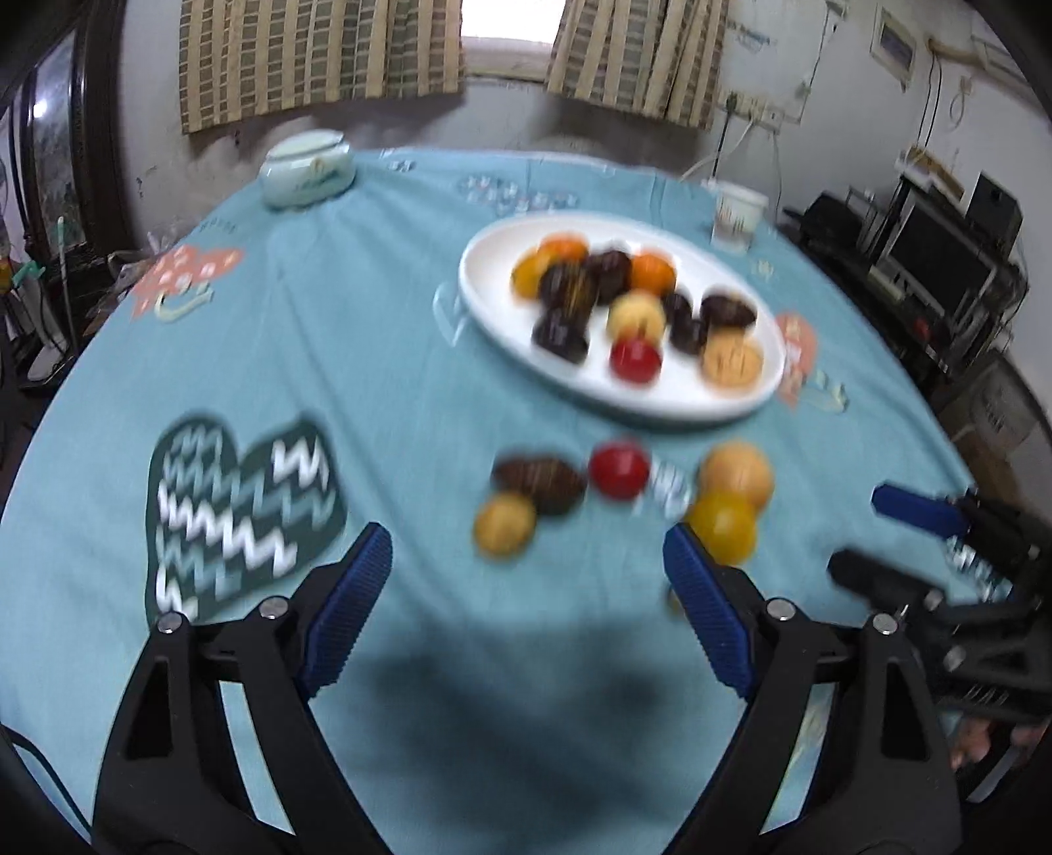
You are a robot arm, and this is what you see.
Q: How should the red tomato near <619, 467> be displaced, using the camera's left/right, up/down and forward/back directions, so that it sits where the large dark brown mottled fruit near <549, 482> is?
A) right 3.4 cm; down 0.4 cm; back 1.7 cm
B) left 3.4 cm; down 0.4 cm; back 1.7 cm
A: B
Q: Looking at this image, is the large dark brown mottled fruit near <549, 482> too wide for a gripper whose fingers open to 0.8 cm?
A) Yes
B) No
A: A
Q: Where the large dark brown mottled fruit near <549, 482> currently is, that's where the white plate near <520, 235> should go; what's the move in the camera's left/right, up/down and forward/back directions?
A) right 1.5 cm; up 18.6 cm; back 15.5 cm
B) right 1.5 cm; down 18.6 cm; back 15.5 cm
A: B
